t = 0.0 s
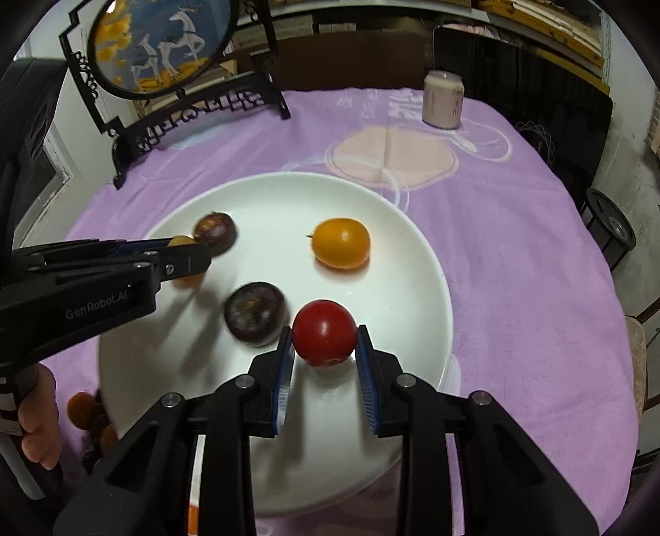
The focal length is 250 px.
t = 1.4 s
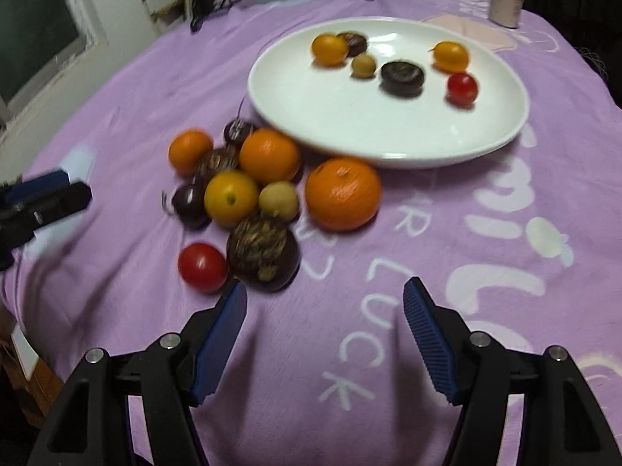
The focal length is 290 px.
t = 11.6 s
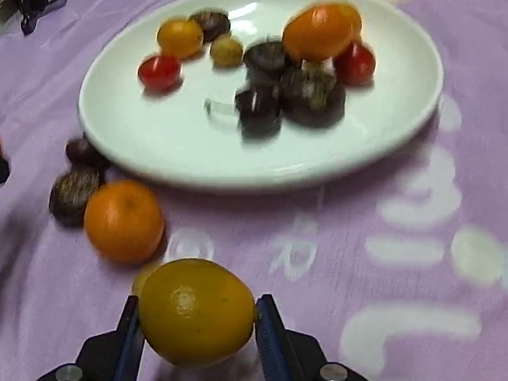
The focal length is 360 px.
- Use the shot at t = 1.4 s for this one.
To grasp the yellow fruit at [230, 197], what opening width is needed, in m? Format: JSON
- {"result_m": 0.035}
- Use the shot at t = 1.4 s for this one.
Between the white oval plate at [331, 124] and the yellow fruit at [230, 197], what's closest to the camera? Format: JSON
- {"result": "yellow fruit"}
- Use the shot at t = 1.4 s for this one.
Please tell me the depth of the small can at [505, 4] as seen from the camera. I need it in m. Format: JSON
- {"result_m": 0.347}
